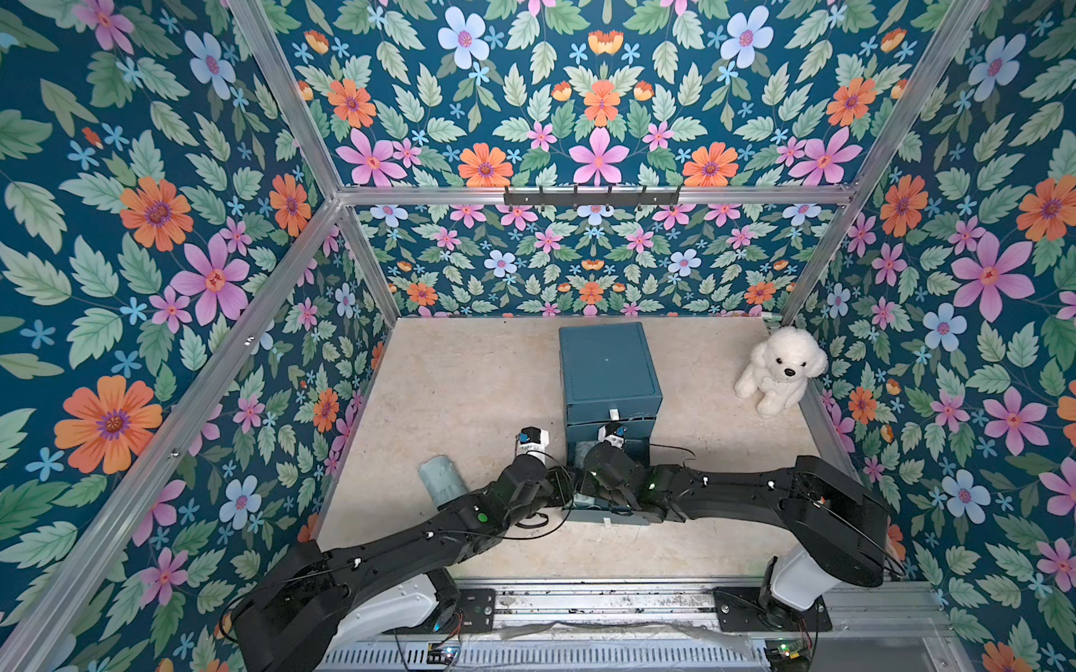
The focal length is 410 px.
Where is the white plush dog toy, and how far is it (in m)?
(782, 367), 0.907 m
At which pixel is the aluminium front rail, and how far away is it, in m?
(688, 626), 0.738 m
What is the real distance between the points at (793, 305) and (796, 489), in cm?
87.5
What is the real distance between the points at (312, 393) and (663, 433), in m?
0.81
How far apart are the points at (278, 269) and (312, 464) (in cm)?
42.3
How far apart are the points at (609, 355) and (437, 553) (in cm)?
48.1
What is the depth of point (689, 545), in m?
0.83
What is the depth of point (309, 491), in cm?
88.7
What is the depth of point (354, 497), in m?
0.90
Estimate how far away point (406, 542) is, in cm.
52.1
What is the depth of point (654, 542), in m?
0.83
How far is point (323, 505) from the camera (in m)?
0.92
